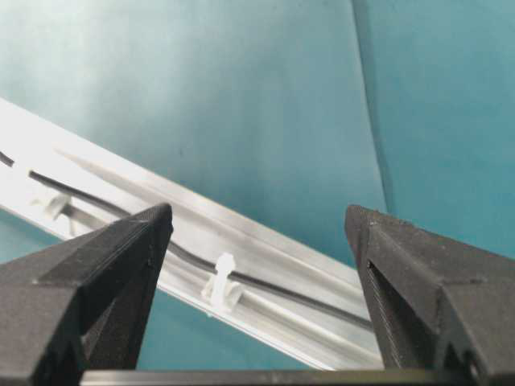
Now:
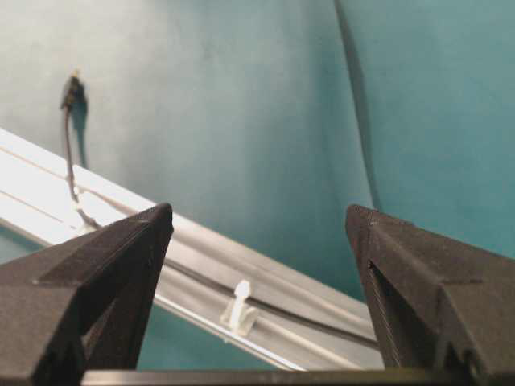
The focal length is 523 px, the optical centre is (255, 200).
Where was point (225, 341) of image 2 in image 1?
[209, 315]
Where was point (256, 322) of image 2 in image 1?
[242, 295]
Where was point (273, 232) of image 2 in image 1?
[263, 192]
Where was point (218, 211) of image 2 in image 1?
[200, 168]
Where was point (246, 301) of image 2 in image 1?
[230, 276]
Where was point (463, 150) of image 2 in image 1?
[478, 99]
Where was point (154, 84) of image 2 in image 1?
[127, 18]
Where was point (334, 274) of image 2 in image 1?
[330, 240]
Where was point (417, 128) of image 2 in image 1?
[427, 73]
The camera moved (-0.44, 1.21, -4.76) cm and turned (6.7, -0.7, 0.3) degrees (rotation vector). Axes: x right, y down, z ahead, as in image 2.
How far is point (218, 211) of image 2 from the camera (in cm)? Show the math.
In image 1: (200, 168)
Lens distortion: small
Corrected for the turn = (200, 168) rotated by (-6.7, 0.7, -0.3) degrees = (206, 230)
Shift in y = 230 - 211 = 19 px
Pixels from centre = 230 - 200 = 30 px
Depth = (focal length * move down - pixels from centre * move ahead) / shift = (523 * 1.21 - 30 * (-4.76)) / 19 = (632.83 - (-142.8)) / 19 = 775.63 / 19 = 40.8 cm
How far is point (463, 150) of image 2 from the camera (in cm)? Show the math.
In image 1: (478, 99)
Lens distortion: small
Corrected for the turn = (478, 99) rotated by (-6.7, 0.7, -0.3) degrees = (482, 160)
Shift in x = 482 - 463 = 19 px
Pixels from centre = 482 - 255 = 227 px
Depth = (focal length * move right - pixels from centre * move ahead) / shift = (523 * (-0.44) - 227 * (-4.76)) / 19 = (-230.12 - (-1080.52)) / 19 = 850.4 / 19 = 44.8 cm
